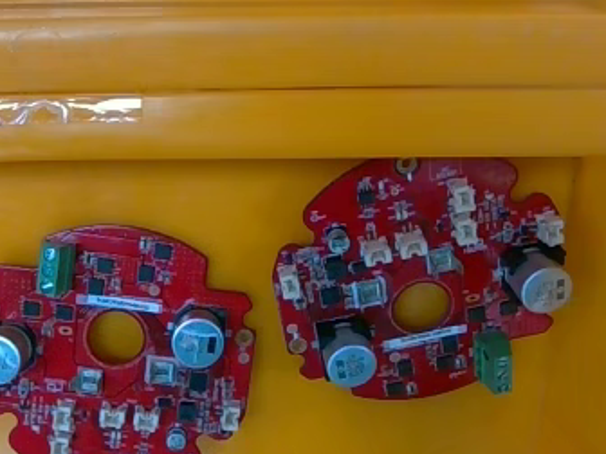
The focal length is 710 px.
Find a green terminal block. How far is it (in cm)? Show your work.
Pixel: (493, 359)
Edge pixels: (492, 330), (492, 391)
Span in pixels = 391 - 330 = 61 px
Real span ≈ 2.0 cm
Depth = focal length * real span / span in pixels = 710 * 2.0 / 61 = 23.3 cm
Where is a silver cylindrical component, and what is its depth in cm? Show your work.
Pixel: (195, 339)
Edge pixels: (198, 308), (198, 368)
Span in pixels = 368 - 308 = 60 px
Real span ≈ 1.9 cm
Depth = focal length * real span / span in pixels = 710 * 1.9 / 60 = 22.5 cm
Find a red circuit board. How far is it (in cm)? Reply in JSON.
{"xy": [105, 267], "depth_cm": 23.1}
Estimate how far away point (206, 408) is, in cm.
24.0
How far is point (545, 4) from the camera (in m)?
0.206
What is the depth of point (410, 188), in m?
0.212
